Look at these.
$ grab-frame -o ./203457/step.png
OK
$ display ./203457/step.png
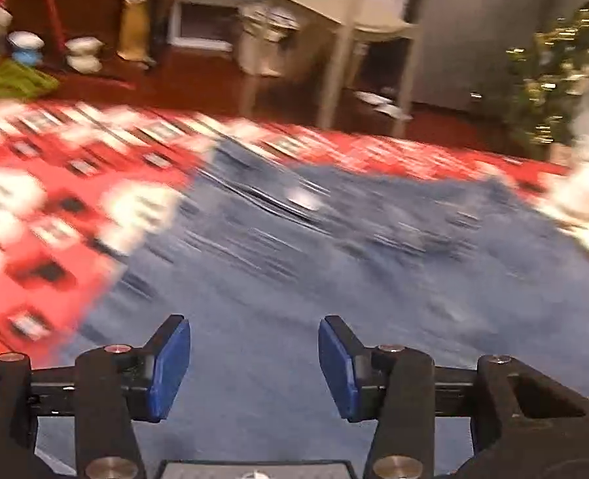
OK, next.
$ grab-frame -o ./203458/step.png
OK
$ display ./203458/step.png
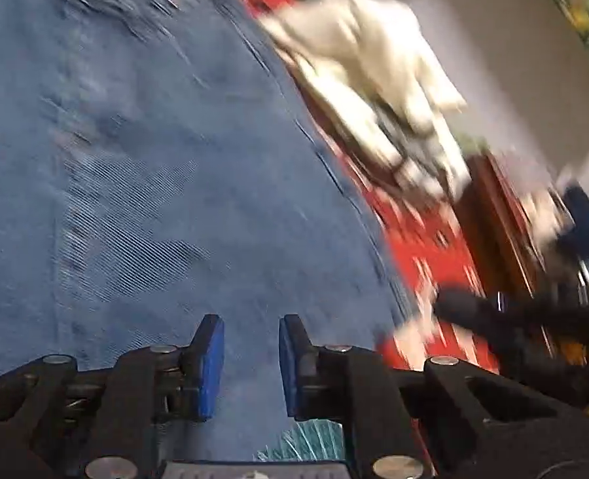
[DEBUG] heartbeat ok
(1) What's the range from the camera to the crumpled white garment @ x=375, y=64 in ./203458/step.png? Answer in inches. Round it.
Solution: 17
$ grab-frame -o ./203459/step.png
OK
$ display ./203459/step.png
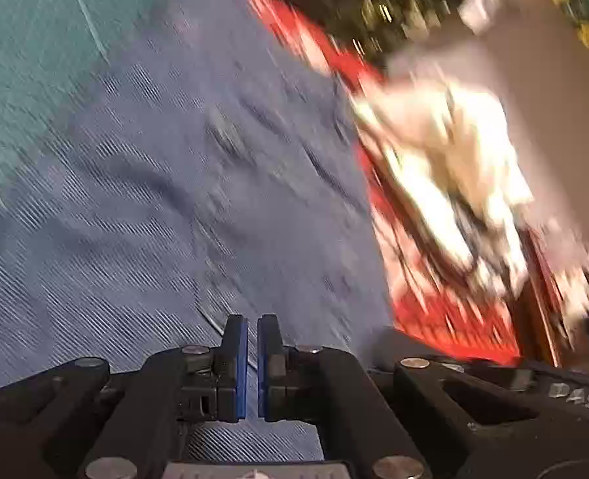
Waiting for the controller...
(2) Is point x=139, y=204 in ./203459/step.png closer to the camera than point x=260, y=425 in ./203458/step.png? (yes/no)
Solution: Yes.
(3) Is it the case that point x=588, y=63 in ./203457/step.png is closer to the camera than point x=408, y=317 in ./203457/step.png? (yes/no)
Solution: No.
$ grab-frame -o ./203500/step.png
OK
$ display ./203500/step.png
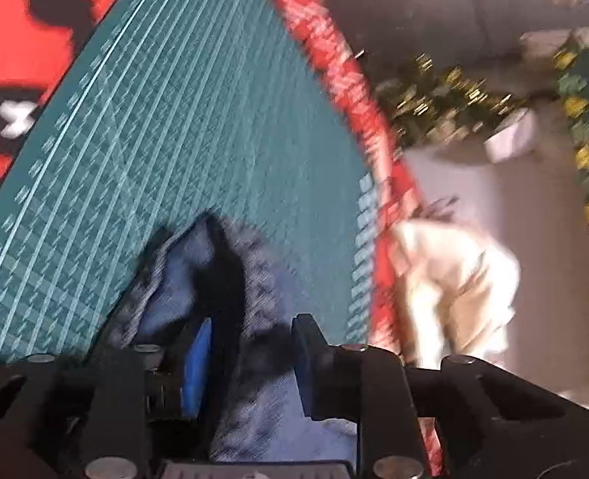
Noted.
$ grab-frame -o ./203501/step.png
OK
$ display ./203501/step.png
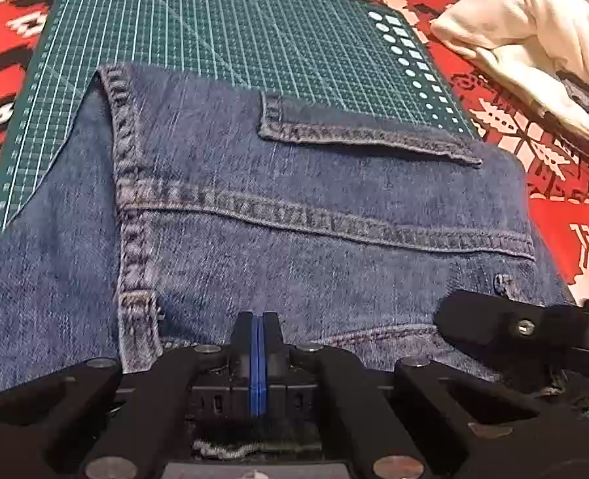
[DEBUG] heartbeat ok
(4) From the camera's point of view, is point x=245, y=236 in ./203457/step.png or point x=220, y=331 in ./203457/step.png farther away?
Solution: point x=245, y=236 in ./203457/step.png
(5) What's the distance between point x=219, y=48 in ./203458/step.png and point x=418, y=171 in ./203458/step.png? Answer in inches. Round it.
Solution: 9
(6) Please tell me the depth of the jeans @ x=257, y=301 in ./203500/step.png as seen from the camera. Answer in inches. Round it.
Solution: 6
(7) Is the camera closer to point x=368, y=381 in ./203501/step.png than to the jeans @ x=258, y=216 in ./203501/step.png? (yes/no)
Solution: Yes.
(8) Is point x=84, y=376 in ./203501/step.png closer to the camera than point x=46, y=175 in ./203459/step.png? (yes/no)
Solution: Yes.
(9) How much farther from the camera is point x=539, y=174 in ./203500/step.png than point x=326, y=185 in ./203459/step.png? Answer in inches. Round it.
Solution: 45
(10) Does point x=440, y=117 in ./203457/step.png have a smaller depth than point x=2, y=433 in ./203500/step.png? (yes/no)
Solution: No.
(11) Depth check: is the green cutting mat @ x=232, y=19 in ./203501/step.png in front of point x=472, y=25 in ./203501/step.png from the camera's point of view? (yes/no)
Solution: Yes.
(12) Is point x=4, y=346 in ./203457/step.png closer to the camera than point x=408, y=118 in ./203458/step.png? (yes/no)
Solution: Yes.
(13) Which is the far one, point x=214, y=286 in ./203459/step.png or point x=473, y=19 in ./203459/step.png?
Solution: point x=473, y=19 in ./203459/step.png
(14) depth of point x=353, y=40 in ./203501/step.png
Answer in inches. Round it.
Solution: 14
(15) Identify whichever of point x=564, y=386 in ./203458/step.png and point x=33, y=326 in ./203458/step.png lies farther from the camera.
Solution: point x=564, y=386 in ./203458/step.png
